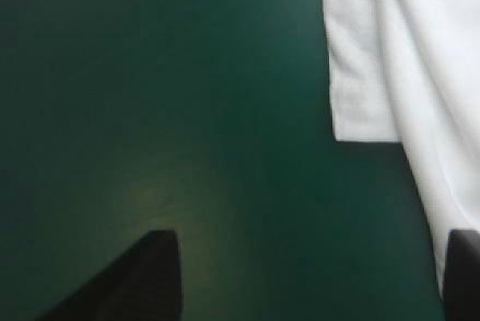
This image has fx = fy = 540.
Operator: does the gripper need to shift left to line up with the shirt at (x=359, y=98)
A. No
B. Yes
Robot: A
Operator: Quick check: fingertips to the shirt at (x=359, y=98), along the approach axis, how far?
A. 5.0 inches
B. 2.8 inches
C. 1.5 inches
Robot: A
